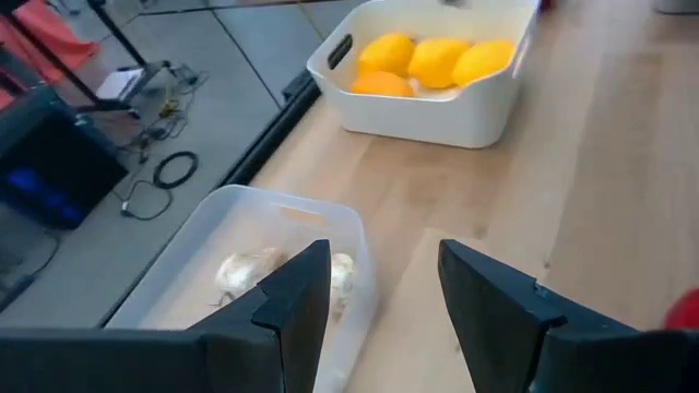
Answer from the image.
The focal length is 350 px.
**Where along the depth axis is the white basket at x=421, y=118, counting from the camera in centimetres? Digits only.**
32.3

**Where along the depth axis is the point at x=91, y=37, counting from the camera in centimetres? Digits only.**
343.3

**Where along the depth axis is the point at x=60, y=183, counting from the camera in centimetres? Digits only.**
185.1

